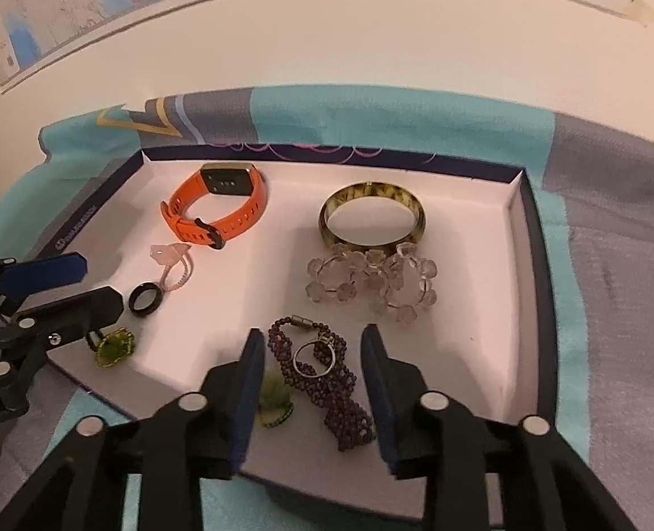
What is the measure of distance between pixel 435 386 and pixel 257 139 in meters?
0.263

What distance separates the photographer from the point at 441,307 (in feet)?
0.526

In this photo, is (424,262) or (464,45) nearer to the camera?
(424,262)

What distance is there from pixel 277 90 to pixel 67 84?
0.351 m

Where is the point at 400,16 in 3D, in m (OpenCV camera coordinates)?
(0.057, -0.184, 0.204)

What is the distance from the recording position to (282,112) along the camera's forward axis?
10.81 inches

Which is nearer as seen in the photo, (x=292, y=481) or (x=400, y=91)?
(x=292, y=481)

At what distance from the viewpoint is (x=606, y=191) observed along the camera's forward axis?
212 millimetres

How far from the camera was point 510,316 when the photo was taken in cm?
15.2

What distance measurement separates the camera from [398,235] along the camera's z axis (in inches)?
7.62

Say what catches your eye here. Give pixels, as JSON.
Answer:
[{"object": "tortoiseshell bangle", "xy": [371, 215]}, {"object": "pale green ring", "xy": [275, 399]}, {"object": "clear flower bracelet", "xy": [371, 283]}, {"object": "dark red bead bracelet", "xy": [326, 382]}]

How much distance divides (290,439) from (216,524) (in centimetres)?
4.9

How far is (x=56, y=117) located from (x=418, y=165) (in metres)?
0.563

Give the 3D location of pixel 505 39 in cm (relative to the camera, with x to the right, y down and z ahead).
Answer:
(13.3, -16.3, 18.8)

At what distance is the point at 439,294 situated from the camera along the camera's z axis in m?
0.166

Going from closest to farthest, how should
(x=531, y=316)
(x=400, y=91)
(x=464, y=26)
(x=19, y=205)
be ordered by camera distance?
1. (x=531, y=316)
2. (x=464, y=26)
3. (x=400, y=91)
4. (x=19, y=205)

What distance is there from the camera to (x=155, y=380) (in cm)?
14.9

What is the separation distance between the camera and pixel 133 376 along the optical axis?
151 millimetres
